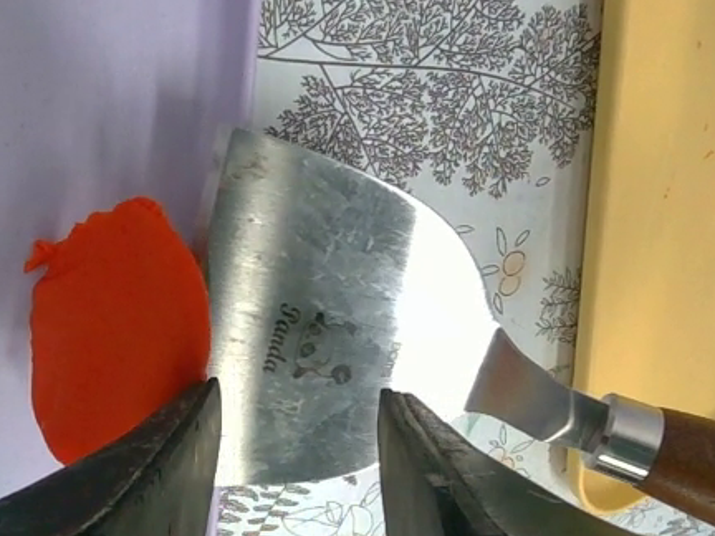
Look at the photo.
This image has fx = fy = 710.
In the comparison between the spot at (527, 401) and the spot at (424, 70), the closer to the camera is the spot at (527, 401).
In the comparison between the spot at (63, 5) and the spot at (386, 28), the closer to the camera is the spot at (63, 5).
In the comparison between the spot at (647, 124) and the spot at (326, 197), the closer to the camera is the spot at (326, 197).
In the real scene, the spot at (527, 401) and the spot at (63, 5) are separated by 139 mm, point to point.
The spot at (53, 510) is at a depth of 78 mm.
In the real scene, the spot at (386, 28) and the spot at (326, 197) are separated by 64 mm, point to point.
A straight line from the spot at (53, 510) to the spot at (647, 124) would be 233 mm long.
